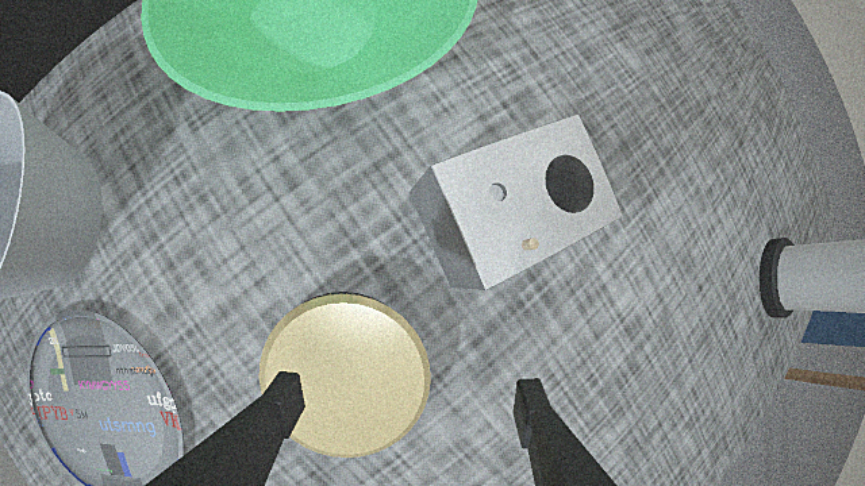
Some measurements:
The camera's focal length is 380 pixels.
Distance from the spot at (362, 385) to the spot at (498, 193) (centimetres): 11.1
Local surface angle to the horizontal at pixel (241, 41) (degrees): 48
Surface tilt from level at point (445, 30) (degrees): 51
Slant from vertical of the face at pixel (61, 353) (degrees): 88
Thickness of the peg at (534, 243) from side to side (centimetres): 0.5
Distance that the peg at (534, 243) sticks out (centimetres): 0.7
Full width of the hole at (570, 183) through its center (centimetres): 3.0
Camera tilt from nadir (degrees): 14
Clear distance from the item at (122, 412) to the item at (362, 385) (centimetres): 6.1
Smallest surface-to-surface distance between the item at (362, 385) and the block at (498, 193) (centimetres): 3.4
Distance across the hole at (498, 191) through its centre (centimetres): 0.9
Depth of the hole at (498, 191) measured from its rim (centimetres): 0.4
